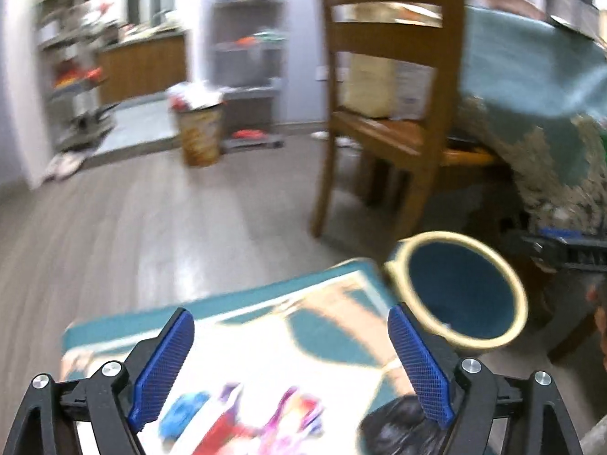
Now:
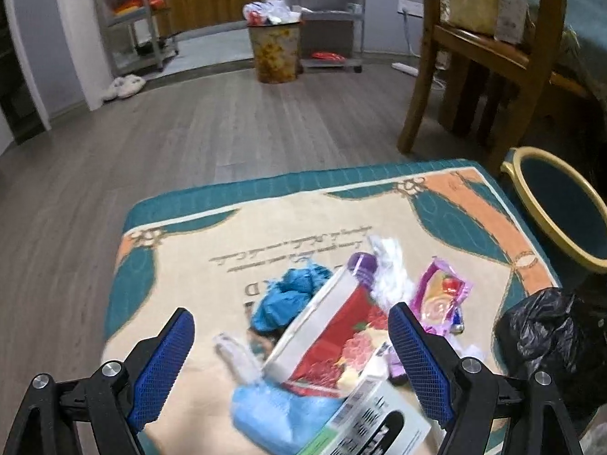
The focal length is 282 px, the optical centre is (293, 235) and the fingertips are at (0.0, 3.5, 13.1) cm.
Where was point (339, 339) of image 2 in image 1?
[213, 446]
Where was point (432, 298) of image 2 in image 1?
[290, 413]
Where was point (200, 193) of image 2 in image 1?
[117, 321]
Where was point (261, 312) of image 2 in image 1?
[163, 423]
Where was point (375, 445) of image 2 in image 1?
out of view
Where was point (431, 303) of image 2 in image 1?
[288, 417]
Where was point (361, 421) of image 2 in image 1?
out of view
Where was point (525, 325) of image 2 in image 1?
[383, 427]
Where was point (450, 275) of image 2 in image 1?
[305, 395]
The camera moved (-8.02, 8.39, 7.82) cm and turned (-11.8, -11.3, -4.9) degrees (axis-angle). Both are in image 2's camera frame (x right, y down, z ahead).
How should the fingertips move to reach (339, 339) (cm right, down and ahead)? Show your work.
Same point in image 1: (213, 446)
Lens distortion: too large to triangulate
Depth ≈ 18.5 cm
Right of the camera ≈ 3.2 cm
Down from the camera ≈ 7.2 cm
Offset = (right, down, depth) - fingertips = (3.2, 7.2, 18.5) - (0.0, 3.5, 13.1) = (3.2, 3.7, 5.4) cm
Between the fingers? no
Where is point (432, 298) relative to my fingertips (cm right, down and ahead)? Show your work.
Same point in image 1: (290, 413)
Lens distortion: too large to triangulate
Depth ≈ 21.5 cm
Right of the camera ≈ 11.9 cm
Down from the camera ≈ 5.4 cm
Offset = (right, down, depth) - fingertips = (11.9, 5.4, 21.5) - (0.0, 3.5, 13.1) = (11.9, 1.9, 8.4) cm
Between the fingers? no
